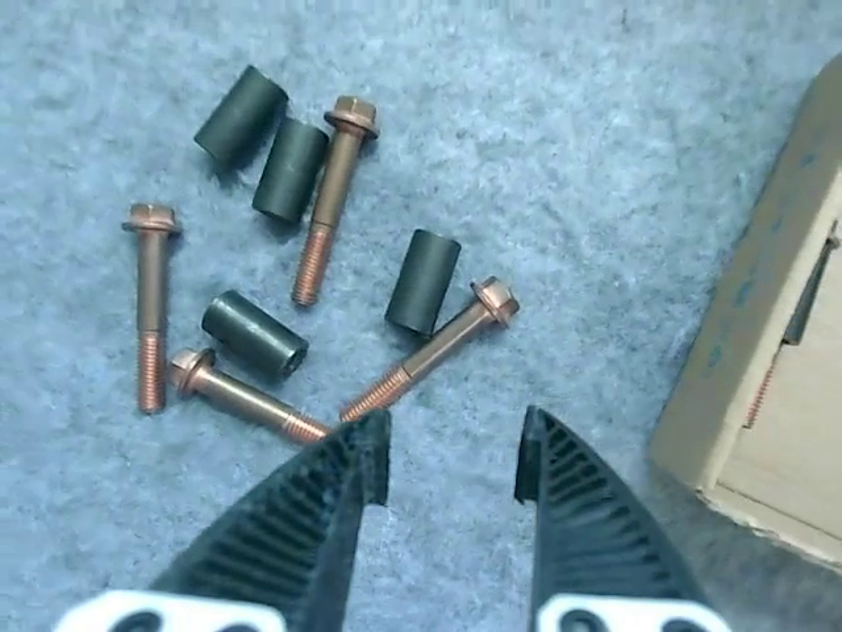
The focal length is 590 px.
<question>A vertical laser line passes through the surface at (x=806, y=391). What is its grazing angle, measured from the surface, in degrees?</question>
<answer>89</answer>
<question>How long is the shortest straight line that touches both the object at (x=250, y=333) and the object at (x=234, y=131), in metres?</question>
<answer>0.043</answer>
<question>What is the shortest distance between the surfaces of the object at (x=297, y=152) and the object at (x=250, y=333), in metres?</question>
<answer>0.029</answer>
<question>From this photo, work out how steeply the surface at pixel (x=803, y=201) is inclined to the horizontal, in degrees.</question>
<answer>90</answer>
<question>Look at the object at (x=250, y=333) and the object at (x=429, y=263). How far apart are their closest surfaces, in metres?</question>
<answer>0.030</answer>
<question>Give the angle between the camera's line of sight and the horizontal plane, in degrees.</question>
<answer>84</answer>
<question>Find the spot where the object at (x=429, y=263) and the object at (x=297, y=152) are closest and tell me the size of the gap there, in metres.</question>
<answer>0.039</answer>
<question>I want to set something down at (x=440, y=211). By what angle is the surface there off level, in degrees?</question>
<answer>0</answer>
